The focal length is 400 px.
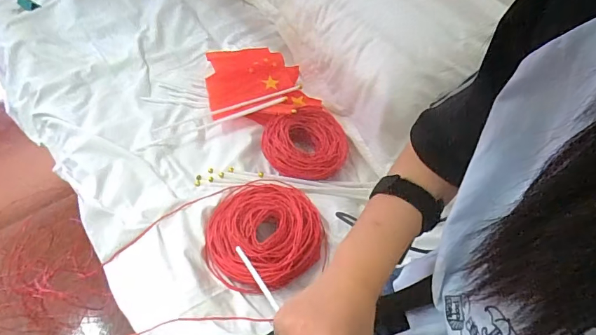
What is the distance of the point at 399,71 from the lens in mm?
705

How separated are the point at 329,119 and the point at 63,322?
84.9cm

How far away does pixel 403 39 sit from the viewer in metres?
0.723

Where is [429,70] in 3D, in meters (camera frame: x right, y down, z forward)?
(0.231, -0.171, 0.707)

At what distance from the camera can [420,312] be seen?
406 millimetres

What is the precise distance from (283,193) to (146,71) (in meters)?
0.424

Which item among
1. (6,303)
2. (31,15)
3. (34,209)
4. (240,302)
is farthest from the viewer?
(34,209)

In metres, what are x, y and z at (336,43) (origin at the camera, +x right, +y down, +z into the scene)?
(0.077, -0.250, 0.807)

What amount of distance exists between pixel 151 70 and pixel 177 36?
0.346 ft

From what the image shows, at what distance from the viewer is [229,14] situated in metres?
1.013

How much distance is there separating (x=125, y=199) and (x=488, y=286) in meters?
0.559

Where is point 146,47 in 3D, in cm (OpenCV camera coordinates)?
(-32.3, -25.6, 85.5)

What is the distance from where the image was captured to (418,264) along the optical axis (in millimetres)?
470

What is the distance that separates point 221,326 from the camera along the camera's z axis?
527mm

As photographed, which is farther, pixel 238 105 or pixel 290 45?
pixel 290 45

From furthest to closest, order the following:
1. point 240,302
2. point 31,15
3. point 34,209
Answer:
point 34,209, point 31,15, point 240,302

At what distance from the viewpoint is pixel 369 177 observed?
700 millimetres

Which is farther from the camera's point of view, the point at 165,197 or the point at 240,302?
the point at 165,197

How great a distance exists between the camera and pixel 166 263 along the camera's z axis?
56.7cm

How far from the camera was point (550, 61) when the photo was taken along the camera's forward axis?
25.1cm

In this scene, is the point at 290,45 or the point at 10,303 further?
the point at 10,303

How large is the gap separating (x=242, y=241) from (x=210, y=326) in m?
0.116
